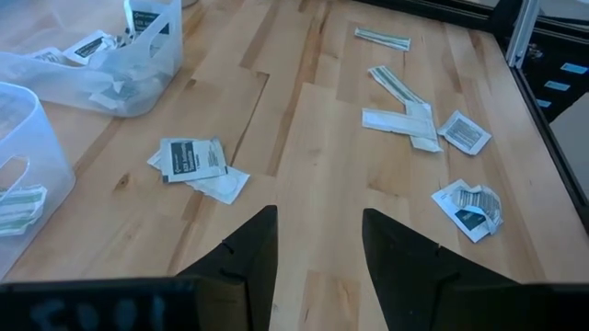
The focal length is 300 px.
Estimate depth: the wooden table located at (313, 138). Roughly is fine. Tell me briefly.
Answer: Roughly 322mm from the viewpoint.
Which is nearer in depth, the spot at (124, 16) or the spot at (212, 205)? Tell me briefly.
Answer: The spot at (212, 205) is the nearer one.
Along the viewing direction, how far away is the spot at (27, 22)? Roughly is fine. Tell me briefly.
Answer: Depth: 366mm.
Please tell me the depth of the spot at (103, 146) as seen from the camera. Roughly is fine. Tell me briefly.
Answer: It's about 277mm away.
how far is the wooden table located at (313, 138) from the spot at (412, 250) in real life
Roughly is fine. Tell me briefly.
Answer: About 255mm apart.
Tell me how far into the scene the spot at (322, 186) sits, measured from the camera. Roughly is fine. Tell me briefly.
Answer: Approximately 286mm.
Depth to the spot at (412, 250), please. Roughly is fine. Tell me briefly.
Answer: Looks like 73mm.
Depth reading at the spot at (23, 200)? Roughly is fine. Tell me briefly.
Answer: About 224mm from the camera.
